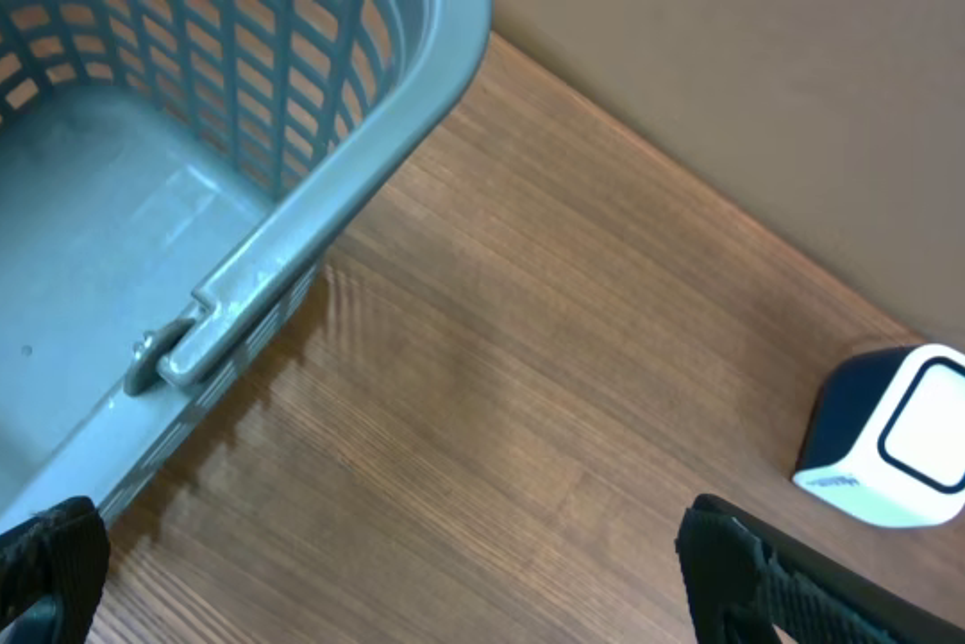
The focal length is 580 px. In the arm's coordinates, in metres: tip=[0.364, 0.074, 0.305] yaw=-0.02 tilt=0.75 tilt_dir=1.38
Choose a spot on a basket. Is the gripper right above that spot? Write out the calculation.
Basket: pixel (106, 160)
Going straight down, the gripper lands at: (322, 497)
Offset right in the image: about -0.162 m
Offset up in the image: about 0.225 m
Image right, in the arm's axes = (cos(yaw), sin(yaw)) = (cos(-0.02), sin(-0.02)) = (1.000, -0.020)
Image up, in the arm's axes = (-sin(yaw), cos(yaw)) = (0.020, 1.000)
Move = offset right * image right + offset up * image up = -0.162 * (1.000, -0.020) + 0.225 * (0.020, 1.000) = (-0.158, 0.228) m
Target = tip + move = (0.364, 0.074) + (-0.158, 0.228) = (0.206, 0.302) m
Length of the move = sqrt((-0.158)^2 + 0.228^2) = 0.277 m
Lined up (within 0.02 m)? 0.277 >= 0.02, so no
